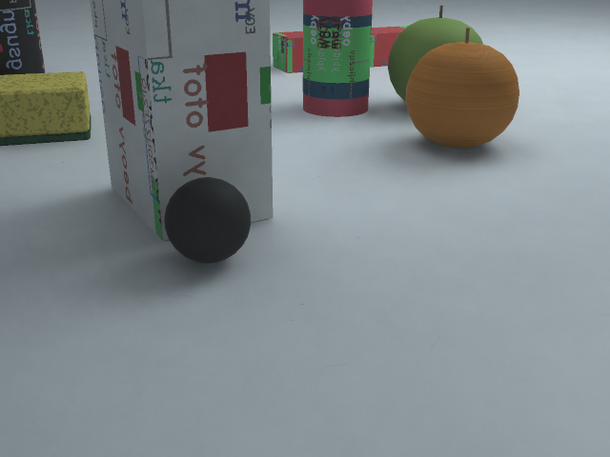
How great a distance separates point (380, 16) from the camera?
128.6 cm

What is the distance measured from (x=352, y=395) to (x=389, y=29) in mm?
652

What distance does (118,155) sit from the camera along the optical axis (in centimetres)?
38.3

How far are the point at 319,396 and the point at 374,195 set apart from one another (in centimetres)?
19.5

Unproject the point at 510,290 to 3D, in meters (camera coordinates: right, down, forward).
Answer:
(0.090, 0.027, 0.296)

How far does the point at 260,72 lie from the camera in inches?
13.19

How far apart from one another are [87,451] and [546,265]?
8.62 inches

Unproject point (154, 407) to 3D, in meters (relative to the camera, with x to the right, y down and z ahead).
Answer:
(-0.049, 0.059, 0.222)

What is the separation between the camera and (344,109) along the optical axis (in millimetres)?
575

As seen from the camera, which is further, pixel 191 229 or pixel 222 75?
pixel 222 75

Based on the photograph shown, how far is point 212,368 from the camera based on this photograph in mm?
242

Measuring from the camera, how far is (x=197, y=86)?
32.1 cm

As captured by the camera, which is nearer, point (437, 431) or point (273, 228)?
point (437, 431)

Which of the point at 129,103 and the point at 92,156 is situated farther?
the point at 92,156

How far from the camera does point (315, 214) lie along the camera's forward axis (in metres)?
0.375

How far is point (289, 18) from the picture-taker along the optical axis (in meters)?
1.250

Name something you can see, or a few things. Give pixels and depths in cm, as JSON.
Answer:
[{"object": "ball", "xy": [207, 220], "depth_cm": 29.6}]

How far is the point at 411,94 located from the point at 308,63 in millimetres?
127
